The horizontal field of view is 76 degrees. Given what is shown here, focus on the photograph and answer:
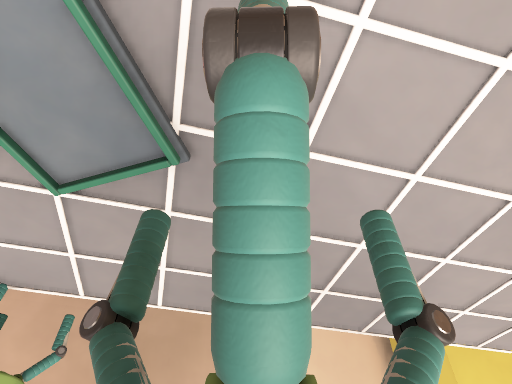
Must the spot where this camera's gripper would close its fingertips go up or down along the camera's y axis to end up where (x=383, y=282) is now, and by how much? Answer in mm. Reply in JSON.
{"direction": "down", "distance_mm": 43}

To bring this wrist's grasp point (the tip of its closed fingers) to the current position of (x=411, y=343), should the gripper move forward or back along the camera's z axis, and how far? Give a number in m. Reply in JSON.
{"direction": "back", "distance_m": 0.028}

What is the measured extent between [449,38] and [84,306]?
1.33 meters

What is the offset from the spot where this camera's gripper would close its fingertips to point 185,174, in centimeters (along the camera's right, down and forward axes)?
(-6.4, -0.6, 15.0)

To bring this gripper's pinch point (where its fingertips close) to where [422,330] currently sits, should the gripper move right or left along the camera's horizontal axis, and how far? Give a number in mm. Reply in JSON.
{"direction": "right", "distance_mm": 52}

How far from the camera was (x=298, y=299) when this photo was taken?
4.2 cm

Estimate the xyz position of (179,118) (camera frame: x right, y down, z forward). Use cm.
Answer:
(-5.6, -5.4, 24.0)

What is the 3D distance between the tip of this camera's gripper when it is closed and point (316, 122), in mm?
122

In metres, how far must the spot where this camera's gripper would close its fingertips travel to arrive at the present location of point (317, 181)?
0.16

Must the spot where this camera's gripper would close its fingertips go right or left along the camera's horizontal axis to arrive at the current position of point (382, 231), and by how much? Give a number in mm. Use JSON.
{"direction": "right", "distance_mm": 49}

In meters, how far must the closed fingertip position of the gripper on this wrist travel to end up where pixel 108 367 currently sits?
0.09

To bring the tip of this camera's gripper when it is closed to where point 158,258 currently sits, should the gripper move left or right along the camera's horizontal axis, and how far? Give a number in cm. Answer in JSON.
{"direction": "left", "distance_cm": 4.4}

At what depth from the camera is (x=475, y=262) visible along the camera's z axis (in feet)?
1.20

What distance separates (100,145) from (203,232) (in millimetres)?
132

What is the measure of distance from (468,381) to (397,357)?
4.755 ft

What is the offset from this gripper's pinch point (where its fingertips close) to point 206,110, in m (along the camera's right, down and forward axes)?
(-0.039, -0.050, 0.106)

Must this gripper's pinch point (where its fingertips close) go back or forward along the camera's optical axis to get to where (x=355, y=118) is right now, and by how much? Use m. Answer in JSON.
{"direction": "forward", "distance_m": 0.108}

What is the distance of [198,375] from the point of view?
112.5 centimetres

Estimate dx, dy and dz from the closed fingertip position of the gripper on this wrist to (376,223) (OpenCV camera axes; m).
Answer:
(0.048, 0.023, 0.008)

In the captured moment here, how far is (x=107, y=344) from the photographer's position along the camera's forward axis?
4.15 inches
